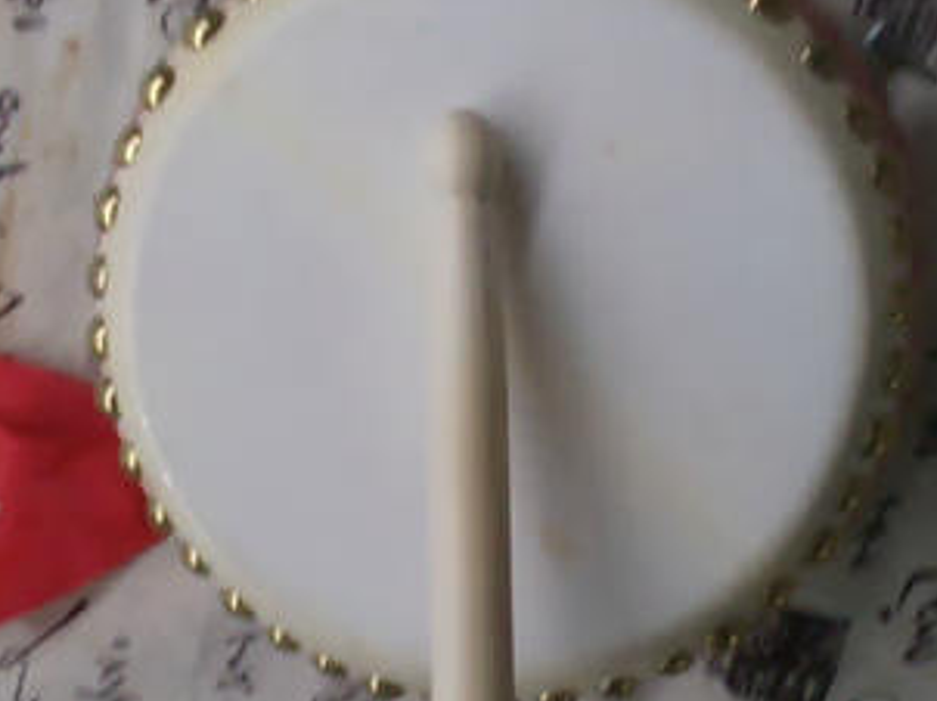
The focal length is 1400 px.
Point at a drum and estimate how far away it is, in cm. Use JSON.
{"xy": [715, 234], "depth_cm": 26.1}
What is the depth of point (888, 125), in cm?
27.7
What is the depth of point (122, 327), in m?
0.280
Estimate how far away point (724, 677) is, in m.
0.399
